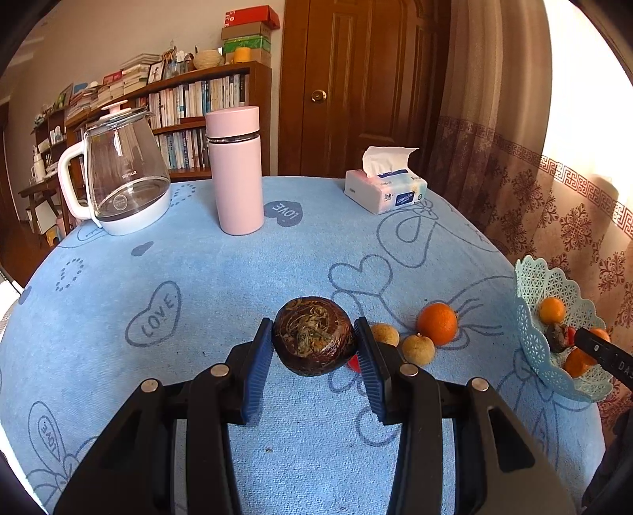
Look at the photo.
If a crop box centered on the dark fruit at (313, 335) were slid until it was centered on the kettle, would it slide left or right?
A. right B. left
B. left
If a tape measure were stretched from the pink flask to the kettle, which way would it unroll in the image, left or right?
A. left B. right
A. left
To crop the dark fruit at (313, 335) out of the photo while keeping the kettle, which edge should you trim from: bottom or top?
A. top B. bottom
B. bottom
